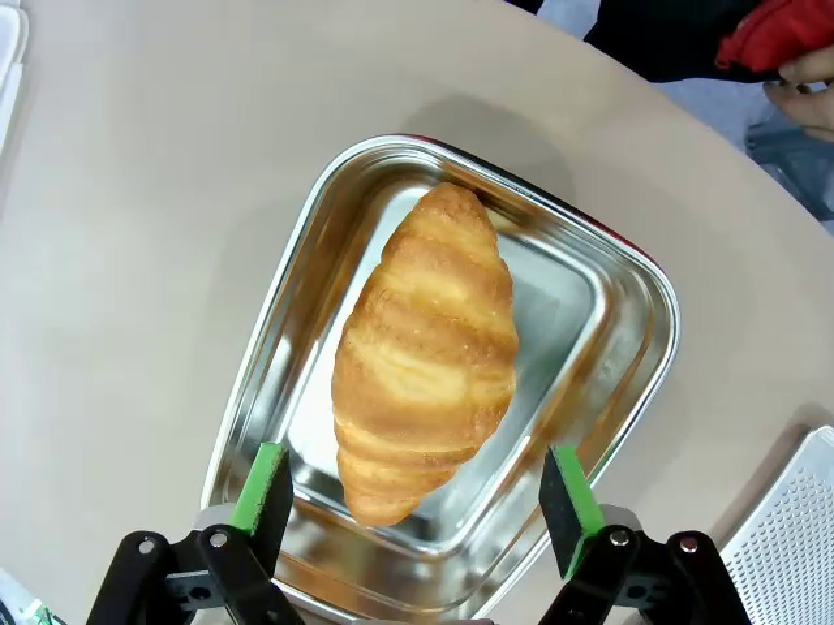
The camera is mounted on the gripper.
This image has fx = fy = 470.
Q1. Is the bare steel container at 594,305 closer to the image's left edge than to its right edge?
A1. No.

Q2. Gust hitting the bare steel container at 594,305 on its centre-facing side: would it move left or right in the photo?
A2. Right.

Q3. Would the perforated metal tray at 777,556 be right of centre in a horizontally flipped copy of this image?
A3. No.

